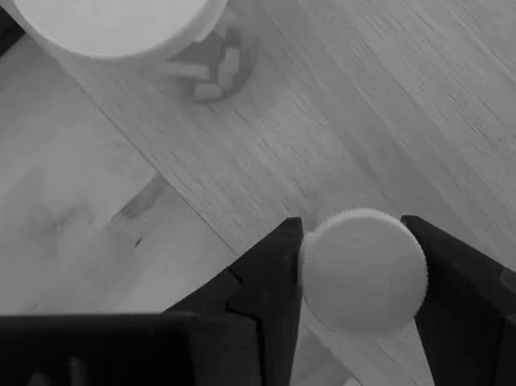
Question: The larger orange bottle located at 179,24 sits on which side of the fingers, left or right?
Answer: left

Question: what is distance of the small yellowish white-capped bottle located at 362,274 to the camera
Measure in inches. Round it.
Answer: about 3 inches

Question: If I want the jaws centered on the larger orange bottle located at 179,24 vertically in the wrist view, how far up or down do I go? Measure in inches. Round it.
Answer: 2 inches up

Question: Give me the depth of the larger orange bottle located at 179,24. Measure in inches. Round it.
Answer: about 3 inches

